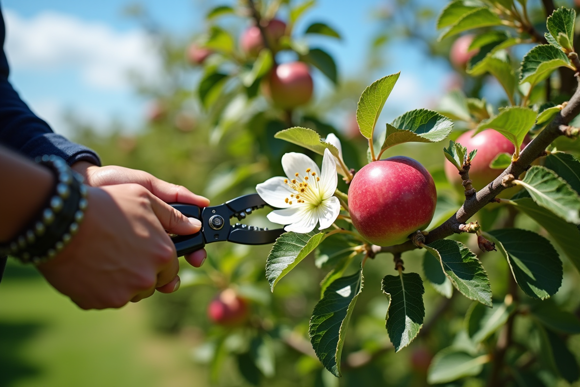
[INFO] the white apple blossom grip opening: 69 mm
[INFO] breadth of the red apple at [391, 200]: 76 mm
[INFO] grip width for the blurred apple in background at [289, 84]: 69 mm
